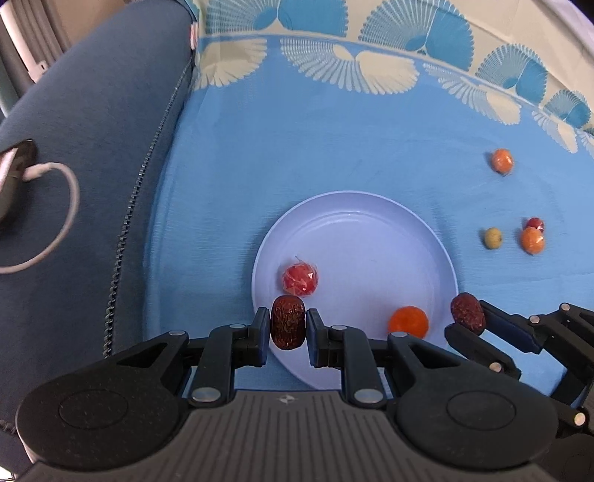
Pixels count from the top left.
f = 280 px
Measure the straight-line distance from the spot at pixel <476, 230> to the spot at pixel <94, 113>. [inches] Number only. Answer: 17
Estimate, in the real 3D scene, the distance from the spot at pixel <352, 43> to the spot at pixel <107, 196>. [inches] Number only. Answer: 20
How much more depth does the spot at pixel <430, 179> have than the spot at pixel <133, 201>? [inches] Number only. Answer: 3
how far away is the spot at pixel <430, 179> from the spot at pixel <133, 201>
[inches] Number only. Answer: 14
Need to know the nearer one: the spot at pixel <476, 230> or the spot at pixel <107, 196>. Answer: spot at pixel <107, 196>
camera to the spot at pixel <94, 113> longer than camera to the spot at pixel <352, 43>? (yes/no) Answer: no
